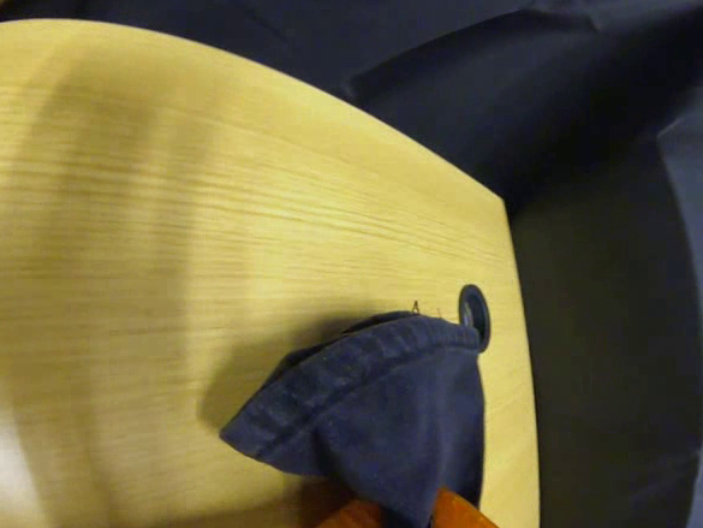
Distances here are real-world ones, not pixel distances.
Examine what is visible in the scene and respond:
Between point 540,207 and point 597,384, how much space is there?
262mm

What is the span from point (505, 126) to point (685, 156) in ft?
0.81

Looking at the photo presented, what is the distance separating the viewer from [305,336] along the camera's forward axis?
0.21m

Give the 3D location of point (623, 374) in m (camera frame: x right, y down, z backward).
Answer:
(0.309, 0.132, -0.342)

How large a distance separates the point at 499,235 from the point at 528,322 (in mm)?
131

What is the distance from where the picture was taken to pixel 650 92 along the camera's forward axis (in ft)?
1.08

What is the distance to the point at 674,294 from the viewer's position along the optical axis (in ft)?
1.02

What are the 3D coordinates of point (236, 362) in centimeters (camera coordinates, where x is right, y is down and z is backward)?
(-5.7, 5.1, -17.3)

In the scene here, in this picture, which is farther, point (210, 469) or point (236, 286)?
point (236, 286)

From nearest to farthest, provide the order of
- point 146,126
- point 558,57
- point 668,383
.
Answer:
point 146,126
point 668,383
point 558,57

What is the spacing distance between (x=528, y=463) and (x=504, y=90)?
0.57 meters

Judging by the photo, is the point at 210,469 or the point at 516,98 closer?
the point at 210,469

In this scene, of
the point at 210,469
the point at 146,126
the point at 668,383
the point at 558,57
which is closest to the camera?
the point at 210,469

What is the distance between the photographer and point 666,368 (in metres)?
0.31

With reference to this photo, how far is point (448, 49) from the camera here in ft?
1.53

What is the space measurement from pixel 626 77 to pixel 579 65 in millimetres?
66

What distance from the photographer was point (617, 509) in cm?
30.0

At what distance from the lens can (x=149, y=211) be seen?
166mm

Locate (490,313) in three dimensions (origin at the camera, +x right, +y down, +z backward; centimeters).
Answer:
(14.5, 5.6, -37.8)

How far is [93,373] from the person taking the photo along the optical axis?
12.6 cm

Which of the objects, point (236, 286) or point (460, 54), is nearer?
point (236, 286)

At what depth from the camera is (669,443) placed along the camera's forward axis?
11.05 inches

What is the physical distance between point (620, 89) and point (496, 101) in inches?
6.91
